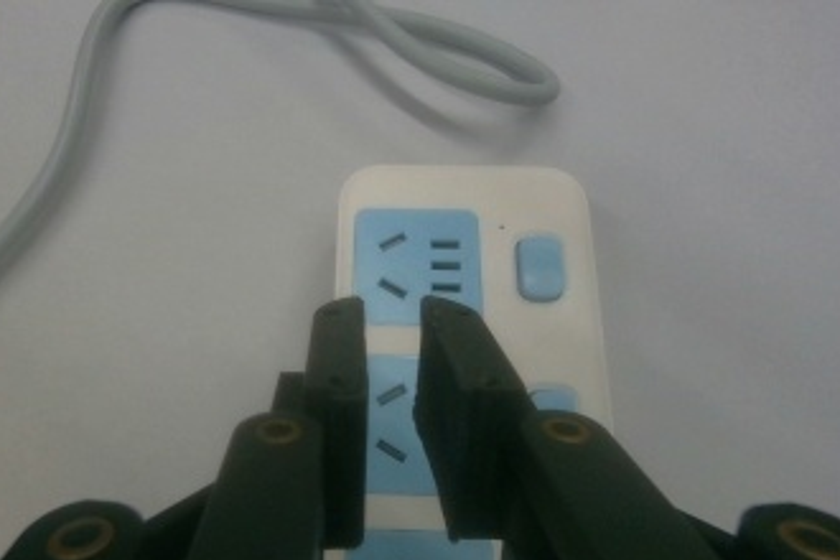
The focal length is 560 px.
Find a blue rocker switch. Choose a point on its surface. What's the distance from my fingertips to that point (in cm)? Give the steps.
Where the fingertips would meet: pixel (386, 337), depth: about 11.2 cm
Blue rocker switch: pixel (540, 263), depth: about 14.7 cm
Ahead = object depth - fingertip depth = 14.7 - 11.2 = 3.5 cm
Right of the fingertips: about 4.4 cm
Down from the fingertips: about -1.8 cm
Straight-line distance = sqrt(ahead^2 + right^2 + down^2) = sqrt(3.5^2 + 4.4^2 + (-1.8)^2) = 5.9 cm
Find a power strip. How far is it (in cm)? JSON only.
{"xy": [416, 255], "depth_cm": 15.0}
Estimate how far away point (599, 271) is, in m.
0.178
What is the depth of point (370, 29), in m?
0.200
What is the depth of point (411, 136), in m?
0.196
